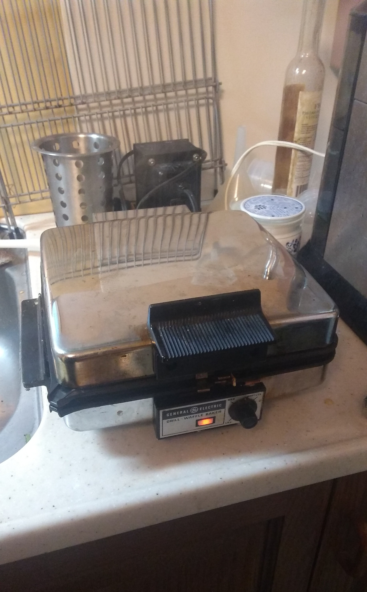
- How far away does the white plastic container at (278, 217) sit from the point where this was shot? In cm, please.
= 76.7
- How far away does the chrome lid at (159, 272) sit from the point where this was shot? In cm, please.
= 63.2
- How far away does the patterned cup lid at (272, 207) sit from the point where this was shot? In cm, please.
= 79.9
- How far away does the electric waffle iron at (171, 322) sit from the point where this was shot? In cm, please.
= 56.3
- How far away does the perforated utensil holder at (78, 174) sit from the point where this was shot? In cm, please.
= 87.0
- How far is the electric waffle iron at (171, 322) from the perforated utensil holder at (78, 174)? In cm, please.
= 39.6
